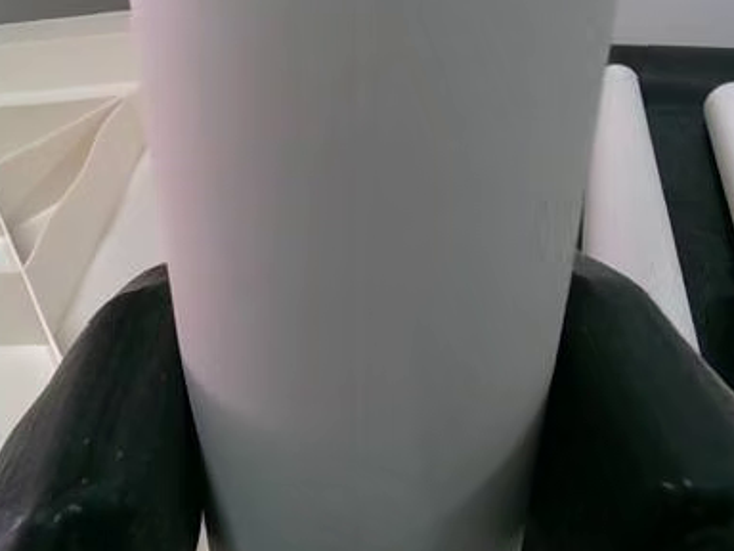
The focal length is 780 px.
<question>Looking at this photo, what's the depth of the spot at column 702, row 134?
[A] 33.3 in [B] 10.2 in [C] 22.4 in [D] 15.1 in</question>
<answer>[D]</answer>
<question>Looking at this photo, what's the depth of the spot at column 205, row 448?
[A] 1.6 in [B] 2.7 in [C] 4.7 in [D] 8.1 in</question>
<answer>[B]</answer>
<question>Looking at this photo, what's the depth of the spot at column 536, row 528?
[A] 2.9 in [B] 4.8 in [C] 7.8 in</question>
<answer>[A]</answer>
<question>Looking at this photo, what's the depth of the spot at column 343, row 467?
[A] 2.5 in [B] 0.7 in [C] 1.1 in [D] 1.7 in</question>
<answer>[A]</answer>
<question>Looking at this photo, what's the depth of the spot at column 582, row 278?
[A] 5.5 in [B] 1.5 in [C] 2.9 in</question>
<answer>[C]</answer>
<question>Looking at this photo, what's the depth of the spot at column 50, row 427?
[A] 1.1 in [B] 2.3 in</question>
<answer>[B]</answer>
